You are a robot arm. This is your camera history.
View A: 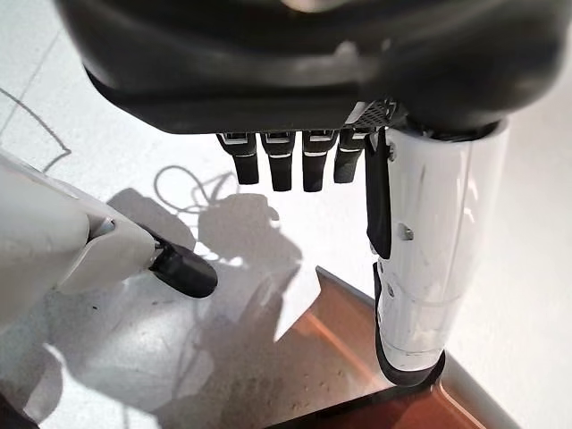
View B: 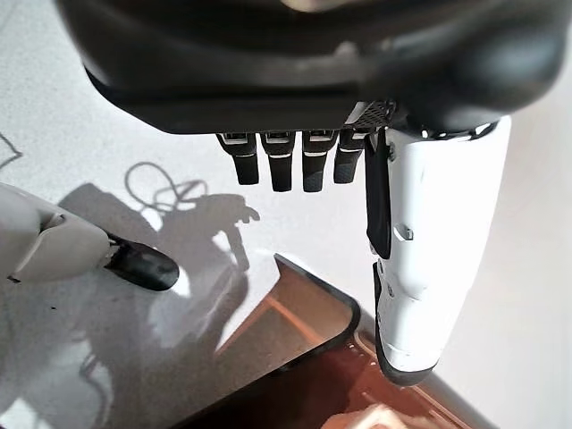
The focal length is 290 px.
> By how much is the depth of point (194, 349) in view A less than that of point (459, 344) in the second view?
274 mm.
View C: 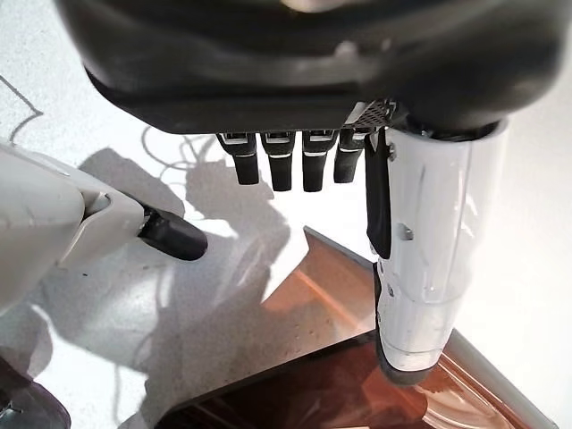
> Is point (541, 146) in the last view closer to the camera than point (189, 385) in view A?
No.
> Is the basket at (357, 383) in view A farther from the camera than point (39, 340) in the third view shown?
Yes.
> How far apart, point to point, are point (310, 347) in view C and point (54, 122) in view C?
575 mm.
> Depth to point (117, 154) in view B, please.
510 mm.
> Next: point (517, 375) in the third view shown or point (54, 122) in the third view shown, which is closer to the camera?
Point (54, 122) in the third view shown.
